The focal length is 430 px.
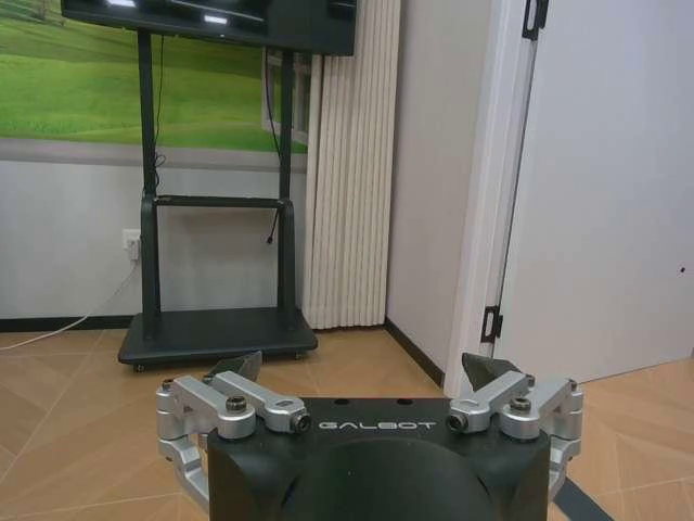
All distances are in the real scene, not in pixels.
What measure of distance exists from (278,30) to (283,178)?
0.54m

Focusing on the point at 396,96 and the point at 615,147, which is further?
the point at 396,96

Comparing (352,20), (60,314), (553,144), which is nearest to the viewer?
(553,144)

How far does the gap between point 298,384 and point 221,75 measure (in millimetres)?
1245

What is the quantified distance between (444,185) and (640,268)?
81.2 centimetres

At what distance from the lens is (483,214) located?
4.180 feet

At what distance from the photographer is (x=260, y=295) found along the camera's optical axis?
1.96m

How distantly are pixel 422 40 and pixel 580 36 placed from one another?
573mm

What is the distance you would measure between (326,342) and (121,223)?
3.225 ft

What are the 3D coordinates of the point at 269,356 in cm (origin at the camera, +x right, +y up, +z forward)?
(-28.2, -35.9, 166.0)

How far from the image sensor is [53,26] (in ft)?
4.99

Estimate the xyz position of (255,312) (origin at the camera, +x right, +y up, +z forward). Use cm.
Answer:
(-38.0, -20.8, 187.3)

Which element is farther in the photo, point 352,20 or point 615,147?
point 352,20

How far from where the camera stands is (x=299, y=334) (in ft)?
5.46

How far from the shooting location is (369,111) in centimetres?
174.1

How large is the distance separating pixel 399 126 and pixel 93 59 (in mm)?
1211

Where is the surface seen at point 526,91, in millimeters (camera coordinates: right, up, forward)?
(535, 502, 1221)

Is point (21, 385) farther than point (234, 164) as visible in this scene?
No

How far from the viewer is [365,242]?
1.87 meters

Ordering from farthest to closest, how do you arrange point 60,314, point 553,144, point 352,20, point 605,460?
point 60,314 → point 352,20 → point 553,144 → point 605,460

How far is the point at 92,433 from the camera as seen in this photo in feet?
3.75

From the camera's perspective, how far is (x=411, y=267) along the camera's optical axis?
5.717 ft

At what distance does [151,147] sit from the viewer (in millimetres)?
1569
